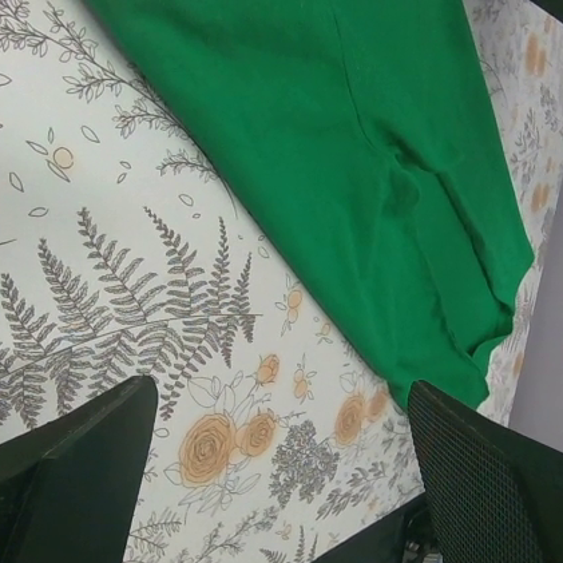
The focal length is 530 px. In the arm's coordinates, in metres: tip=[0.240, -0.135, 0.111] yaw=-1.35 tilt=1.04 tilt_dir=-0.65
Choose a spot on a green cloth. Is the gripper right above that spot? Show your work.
Green cloth: at (341, 117)
Where the gripper would land: (84, 328)
Offset right in the picture ~ 0.158 m
Offset up in the picture ~ 0.088 m
Picture right, in the arm's axes = (cos(yaw), sin(yaw)) = (cos(-1.35), sin(-1.35)) = (0.219, -0.976)
Picture up, in the arm's axes = (-sin(yaw), cos(yaw)) = (0.976, 0.219)
Move = offset right * picture right + offset up * picture up = 0.158 * (0.219, -0.976) + 0.088 * (0.976, 0.219) = (0.120, -0.135) m
Goal = tip + move = (0.240, -0.135) + (0.120, -0.135) = (0.360, -0.270) m
Length of the move = sqrt(0.120**2 + (-0.135)**2) = 0.181 m
Lined up (within 0.02 m)? 0.181 >= 0.02, so no
